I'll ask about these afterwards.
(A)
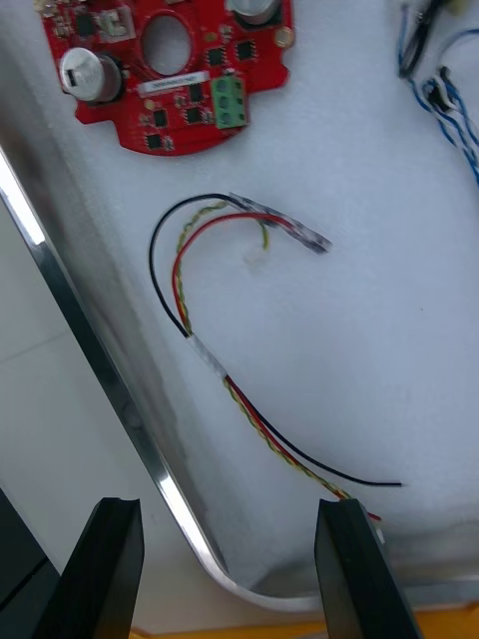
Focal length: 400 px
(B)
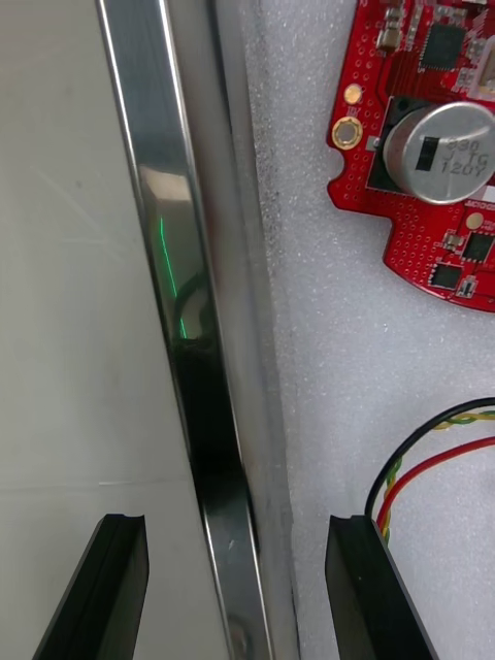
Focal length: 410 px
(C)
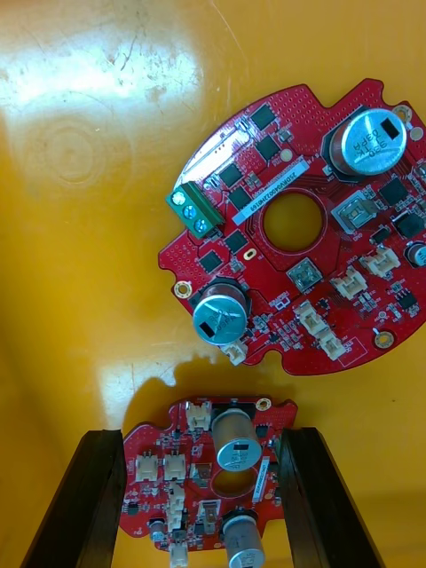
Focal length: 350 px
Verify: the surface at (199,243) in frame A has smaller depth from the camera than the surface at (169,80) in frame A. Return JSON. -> {"answer": false}
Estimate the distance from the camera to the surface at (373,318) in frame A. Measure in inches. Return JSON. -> {"answer_in": 6.4}
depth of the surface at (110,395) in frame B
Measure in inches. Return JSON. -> {"answer_in": 4.8}
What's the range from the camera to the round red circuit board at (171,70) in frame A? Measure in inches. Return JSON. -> {"answer_in": 5.8}
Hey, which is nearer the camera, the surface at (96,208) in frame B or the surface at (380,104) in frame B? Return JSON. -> {"answer": "surface at (380,104) in frame B"}
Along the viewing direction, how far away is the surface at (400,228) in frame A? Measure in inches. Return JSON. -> {"answer_in": 5.9}
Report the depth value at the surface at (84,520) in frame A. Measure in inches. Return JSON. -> {"answer_in": 9.9}
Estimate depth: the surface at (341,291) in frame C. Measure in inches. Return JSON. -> {"answer_in": 4.2}
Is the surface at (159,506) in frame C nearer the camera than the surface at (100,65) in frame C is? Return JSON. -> {"answer": false}
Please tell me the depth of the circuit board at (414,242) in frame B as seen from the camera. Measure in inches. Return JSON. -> {"answer_in": 3.6}
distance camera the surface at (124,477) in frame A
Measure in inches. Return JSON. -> {"answer_in": 9.1}
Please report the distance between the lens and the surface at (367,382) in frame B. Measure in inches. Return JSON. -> {"answer_in": 4.2}
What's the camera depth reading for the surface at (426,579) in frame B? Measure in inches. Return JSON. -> {"answer_in": 4.9}
